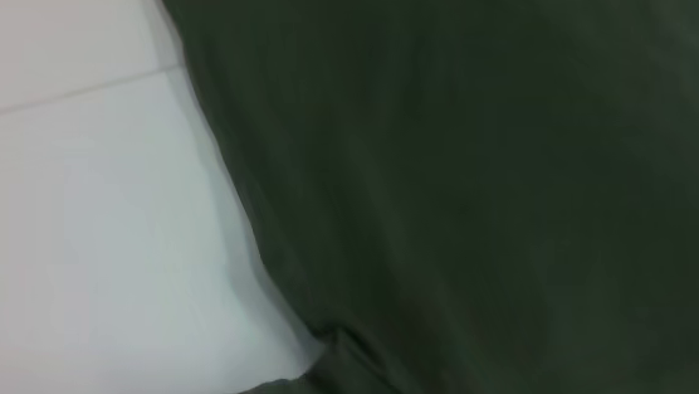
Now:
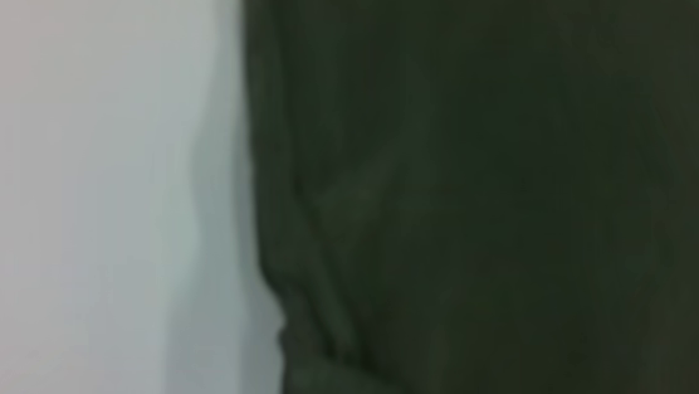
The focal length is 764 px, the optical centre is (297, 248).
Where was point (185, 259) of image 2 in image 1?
[249, 350]
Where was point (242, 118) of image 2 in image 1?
[253, 234]
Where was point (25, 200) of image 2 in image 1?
[129, 347]
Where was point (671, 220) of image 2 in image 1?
[580, 201]
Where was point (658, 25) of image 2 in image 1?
[530, 48]
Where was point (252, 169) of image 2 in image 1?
[272, 268]
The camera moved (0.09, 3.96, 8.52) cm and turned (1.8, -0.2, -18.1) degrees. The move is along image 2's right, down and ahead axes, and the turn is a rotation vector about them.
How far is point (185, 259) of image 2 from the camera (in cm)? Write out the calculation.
In image 1: (249, 350)
Lens distortion: small
Corrected for the turn = (249, 350) rotated by (-1.8, 0.2, 18.1) degrees = (218, 354)
Shift in y = 354 - 259 = 95 px
Pixels from centre = 354 - 248 = 106 px
Depth = (focal length * move down - pixels from centre * move ahead) / shift = (764 * 3.96 - 106 * 8.52) / 95 = (3025.44 - 903.12) / 95 = 2122.32 / 95 = 22.3 cm
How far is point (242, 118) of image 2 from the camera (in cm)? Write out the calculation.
In image 1: (253, 234)
Lens distortion: small
Corrected for the turn = (253, 234) rotated by (-1.8, 0.2, 18.1) degrees = (258, 245)
Shift in y = 245 - 118 = 127 px
Pixels from centre = 245 - 248 = -3 px
Depth = (focal length * move down - pixels from centre * move ahead) / shift = (764 * 3.96 - (-3) * 8.52) / 127 = (3025.44 - (-25.56)) / 127 = 3051 / 127 = 24.0 cm
